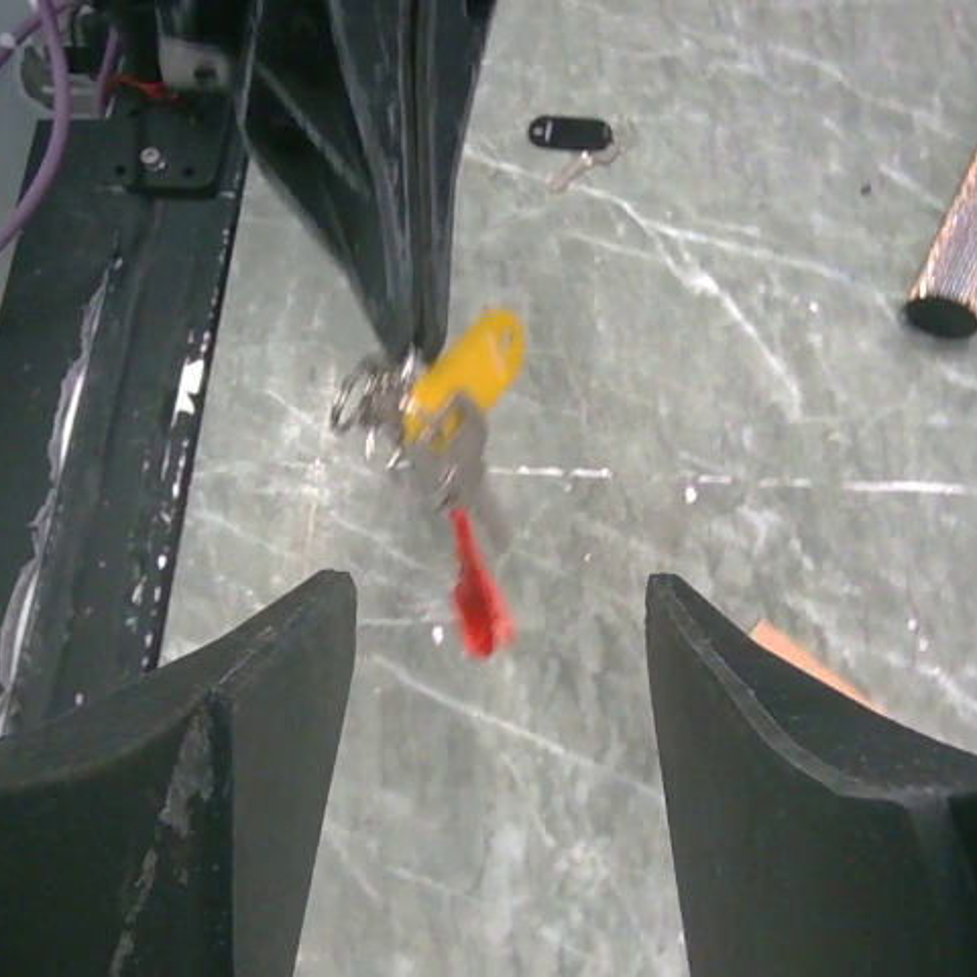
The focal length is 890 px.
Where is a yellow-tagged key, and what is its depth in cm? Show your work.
Position in the image: (479, 365)
Edge pixels: (440, 358), (491, 405)
Span in pixels = √((491 − 440)² + (405 − 358)²) = 69 px
Physical span ≈ 1.8 cm
Depth = focal length × physical span ÷ span in pixels = 890 × 1.8 ÷ 69 = 23.2 cm
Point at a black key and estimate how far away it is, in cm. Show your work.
Position in the image: (568, 133)
Edge pixels: (530, 134), (611, 134)
Span in pixels = 611 − 530 = 81 px
Physical span ≈ 4.7 cm
Depth = focal length × physical span ÷ span in pixels = 890 × 4.7 ÷ 81 = 51.6 cm
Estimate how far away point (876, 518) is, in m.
0.440
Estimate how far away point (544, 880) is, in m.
0.391
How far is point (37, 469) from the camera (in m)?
0.451
